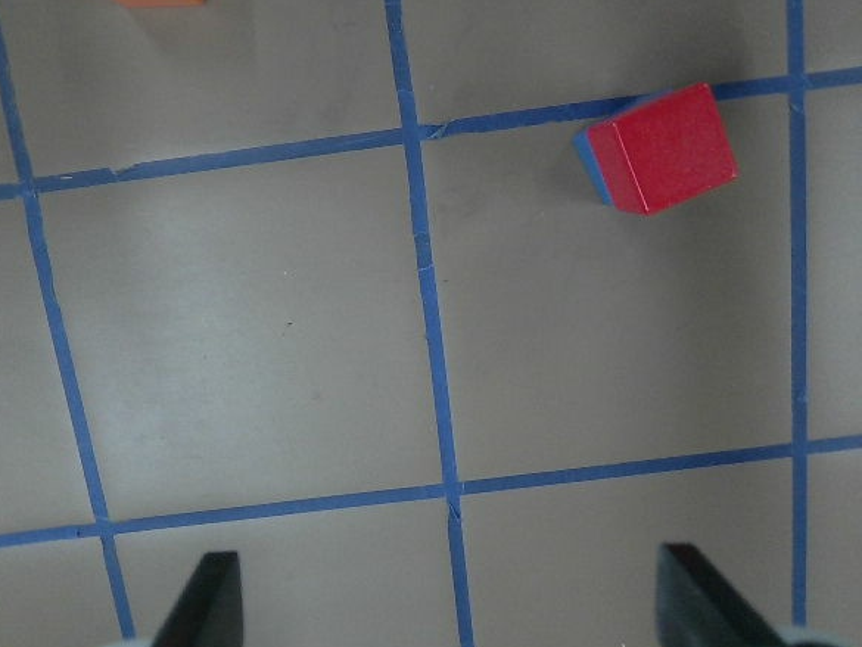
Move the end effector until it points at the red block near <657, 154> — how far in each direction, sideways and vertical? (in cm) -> Right 12 cm; up 12 cm
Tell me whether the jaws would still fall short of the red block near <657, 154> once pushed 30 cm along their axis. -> No
